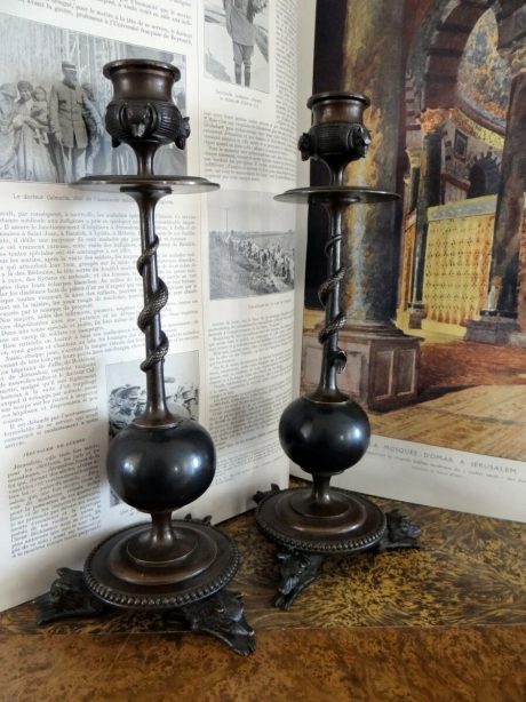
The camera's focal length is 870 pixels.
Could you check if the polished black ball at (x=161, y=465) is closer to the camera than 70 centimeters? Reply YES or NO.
YES
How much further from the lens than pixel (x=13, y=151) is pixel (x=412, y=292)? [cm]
The distance from the camera to pixel (x=412, y=292) minus the distance to pixel (x=13, y=151) comes out to 11.5 centimeters.
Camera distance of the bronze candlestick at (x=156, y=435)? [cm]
The photo places the bronze candlestick at (x=156, y=435) at a depth of 40.0 centimeters.
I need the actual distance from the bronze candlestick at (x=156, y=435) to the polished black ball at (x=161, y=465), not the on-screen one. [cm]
The vector from the bronze candlestick at (x=156, y=435) to the polished black ball at (x=161, y=465) has a length of 1.6 centimeters.
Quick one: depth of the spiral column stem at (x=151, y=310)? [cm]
The scene depth at the spiral column stem at (x=151, y=310) is 39.7 centimeters.
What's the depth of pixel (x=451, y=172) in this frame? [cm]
The depth of pixel (x=451, y=172) is 47.8 centimeters.
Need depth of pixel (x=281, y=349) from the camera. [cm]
Relative to the camera, pixel (x=281, y=349) sits at a depth of 51.1 centimeters.
